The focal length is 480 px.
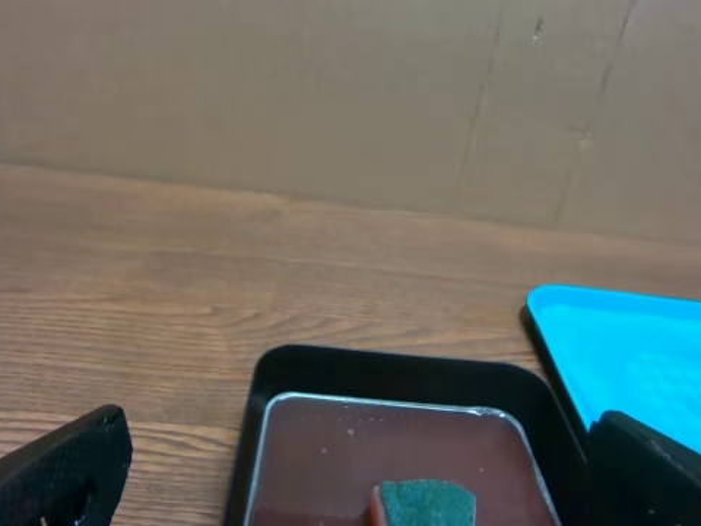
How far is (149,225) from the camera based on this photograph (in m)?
0.501

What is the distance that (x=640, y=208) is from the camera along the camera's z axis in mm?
631

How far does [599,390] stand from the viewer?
1.185 feet

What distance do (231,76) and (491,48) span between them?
0.989 feet

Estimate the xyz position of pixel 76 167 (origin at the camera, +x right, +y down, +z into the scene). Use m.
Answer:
(-0.347, -0.121, 0.605)

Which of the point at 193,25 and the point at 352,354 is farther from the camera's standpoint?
the point at 193,25

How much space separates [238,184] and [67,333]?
1.034 ft

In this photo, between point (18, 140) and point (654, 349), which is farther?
point (18, 140)

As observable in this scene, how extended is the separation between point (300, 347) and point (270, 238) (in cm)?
23.2

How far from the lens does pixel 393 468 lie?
0.278m

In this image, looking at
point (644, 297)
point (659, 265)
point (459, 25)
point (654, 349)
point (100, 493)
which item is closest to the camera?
point (100, 493)

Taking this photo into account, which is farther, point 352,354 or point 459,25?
point 459,25

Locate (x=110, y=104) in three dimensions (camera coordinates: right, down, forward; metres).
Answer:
(-0.286, -0.189, 0.568)

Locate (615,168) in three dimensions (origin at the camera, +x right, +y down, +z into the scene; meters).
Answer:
(0.345, -0.122, 0.606)

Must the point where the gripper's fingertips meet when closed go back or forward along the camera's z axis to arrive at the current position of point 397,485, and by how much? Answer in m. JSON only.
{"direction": "forward", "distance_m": 0.145}

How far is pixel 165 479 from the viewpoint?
0.848ft

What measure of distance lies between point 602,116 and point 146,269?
1.794 ft

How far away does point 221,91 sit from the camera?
1.842 feet

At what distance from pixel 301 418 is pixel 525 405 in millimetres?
147

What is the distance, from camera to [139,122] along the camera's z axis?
22.78 inches

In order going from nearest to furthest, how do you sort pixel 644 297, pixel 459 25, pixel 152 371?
pixel 152 371 < pixel 644 297 < pixel 459 25

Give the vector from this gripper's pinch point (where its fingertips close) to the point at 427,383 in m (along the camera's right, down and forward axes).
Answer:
(0.050, 0.046, 0.220)

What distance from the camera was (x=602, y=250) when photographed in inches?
23.52

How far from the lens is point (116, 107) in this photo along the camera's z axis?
570 millimetres

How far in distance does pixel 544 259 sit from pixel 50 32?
617mm

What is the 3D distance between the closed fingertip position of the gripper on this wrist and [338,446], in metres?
0.207

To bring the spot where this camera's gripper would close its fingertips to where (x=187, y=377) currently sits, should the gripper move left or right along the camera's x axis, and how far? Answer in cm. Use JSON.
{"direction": "left", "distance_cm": 11.2}
